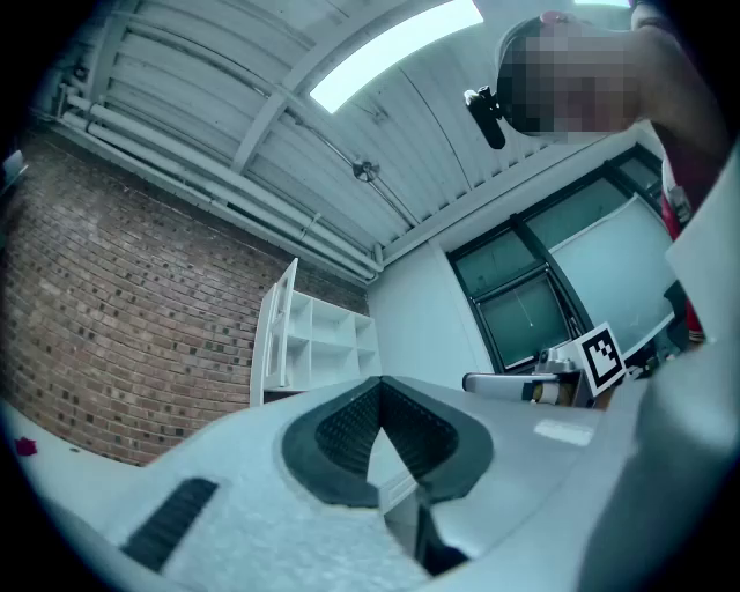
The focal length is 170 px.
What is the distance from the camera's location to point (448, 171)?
1.471 m

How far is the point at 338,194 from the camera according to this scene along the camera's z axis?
62.59 inches

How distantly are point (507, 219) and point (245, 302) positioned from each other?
274.4 centimetres

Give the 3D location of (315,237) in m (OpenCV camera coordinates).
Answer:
(-0.561, -0.550, 1.599)

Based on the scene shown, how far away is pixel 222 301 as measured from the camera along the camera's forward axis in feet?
3.242

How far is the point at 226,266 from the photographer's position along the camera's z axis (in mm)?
1090

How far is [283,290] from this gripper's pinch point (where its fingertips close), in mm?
986

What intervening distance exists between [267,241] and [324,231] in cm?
58.4

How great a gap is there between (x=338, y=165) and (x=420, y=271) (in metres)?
1.376

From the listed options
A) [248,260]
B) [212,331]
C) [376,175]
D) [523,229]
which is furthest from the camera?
[523,229]

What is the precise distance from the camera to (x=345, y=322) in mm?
1541

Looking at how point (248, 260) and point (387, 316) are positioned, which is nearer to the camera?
point (248, 260)

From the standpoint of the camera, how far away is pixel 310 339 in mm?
1083

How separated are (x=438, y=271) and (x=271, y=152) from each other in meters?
1.957

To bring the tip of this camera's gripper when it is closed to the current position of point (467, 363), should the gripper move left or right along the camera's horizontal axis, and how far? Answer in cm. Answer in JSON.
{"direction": "right", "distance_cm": 77.8}

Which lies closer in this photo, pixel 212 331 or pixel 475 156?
pixel 212 331

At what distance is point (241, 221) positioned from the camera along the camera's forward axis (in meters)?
1.277

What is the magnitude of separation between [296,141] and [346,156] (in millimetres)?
442

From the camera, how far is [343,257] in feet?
5.947

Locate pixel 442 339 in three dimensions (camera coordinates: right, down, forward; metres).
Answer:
(0.637, 0.417, 1.516)

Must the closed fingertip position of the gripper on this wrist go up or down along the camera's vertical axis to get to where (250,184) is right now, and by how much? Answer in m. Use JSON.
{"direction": "up", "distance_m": 0.864}

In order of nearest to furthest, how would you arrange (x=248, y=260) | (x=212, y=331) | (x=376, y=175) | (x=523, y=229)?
(x=212, y=331)
(x=376, y=175)
(x=248, y=260)
(x=523, y=229)

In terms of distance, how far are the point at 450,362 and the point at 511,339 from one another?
0.687 m

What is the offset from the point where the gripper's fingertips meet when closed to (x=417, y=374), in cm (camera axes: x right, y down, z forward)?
(42.0, 70.9, 143.9)

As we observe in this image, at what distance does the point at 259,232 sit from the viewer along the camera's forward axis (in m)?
1.413

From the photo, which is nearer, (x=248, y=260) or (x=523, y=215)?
(x=248, y=260)

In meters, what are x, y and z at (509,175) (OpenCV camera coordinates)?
(1.454, -1.274, 1.359)
